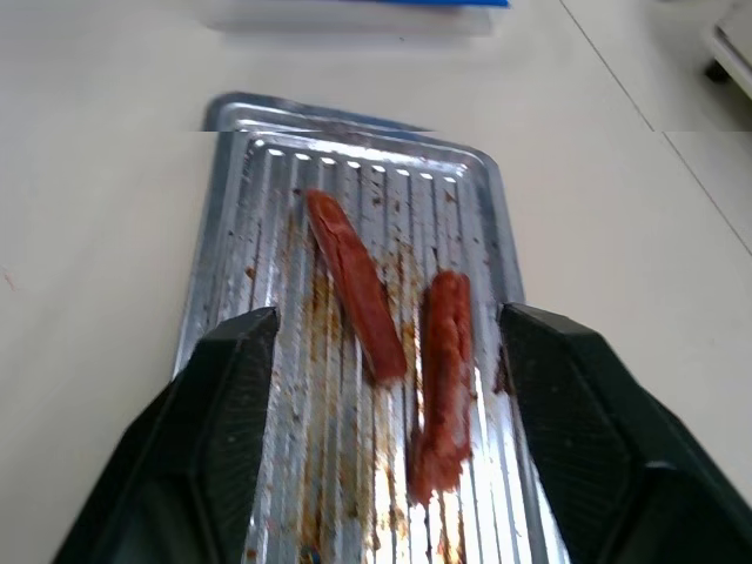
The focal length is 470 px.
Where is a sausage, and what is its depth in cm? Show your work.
Pixel: (346, 255)
Endpoints: (320, 192), (397, 380)
Apparent size = sqrt((397 - 320)**2 + (380 - 192)**2) = 203 px
Physical size ~ 8.7 cm
Depth = focal length * physical size / apparent size = 470 * 8.7 / 203 = 20.1 cm
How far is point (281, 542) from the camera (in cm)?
15.0
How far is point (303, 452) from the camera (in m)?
0.165
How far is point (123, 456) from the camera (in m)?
0.061
